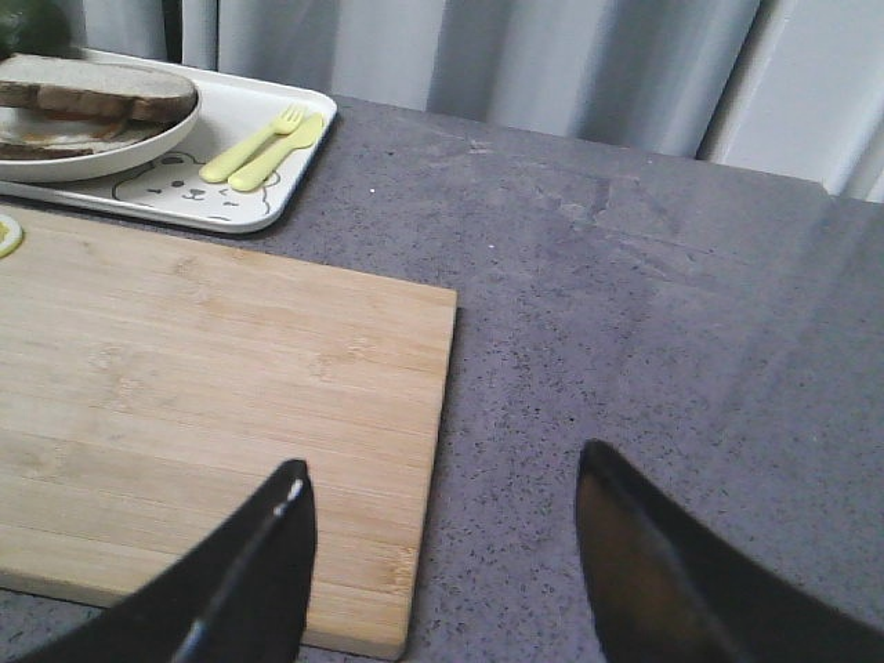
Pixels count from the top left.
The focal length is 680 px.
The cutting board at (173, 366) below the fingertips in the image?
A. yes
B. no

B

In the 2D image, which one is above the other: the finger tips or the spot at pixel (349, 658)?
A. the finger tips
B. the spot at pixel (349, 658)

A

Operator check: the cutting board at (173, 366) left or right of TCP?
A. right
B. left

B

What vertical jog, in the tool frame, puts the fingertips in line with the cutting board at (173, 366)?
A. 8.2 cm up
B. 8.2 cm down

B

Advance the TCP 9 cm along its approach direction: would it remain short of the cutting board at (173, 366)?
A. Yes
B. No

A

